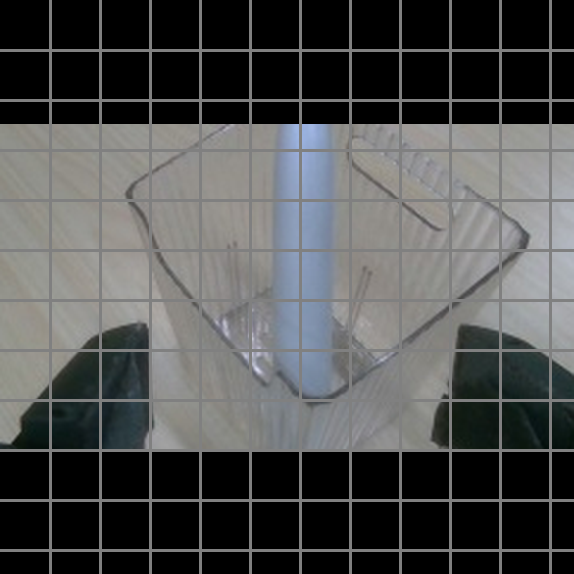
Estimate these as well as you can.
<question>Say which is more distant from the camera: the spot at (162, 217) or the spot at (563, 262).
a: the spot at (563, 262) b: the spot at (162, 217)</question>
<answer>a</answer>
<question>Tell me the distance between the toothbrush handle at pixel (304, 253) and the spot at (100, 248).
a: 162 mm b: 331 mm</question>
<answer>a</answer>
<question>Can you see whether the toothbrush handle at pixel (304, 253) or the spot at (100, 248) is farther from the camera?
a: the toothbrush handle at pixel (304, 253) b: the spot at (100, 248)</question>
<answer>b</answer>
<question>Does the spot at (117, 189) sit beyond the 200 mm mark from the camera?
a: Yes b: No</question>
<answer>a</answer>
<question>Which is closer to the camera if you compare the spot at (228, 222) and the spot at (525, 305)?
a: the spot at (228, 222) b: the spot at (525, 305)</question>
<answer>a</answer>
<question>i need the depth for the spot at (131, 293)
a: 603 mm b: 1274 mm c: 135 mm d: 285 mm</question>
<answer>d</answer>
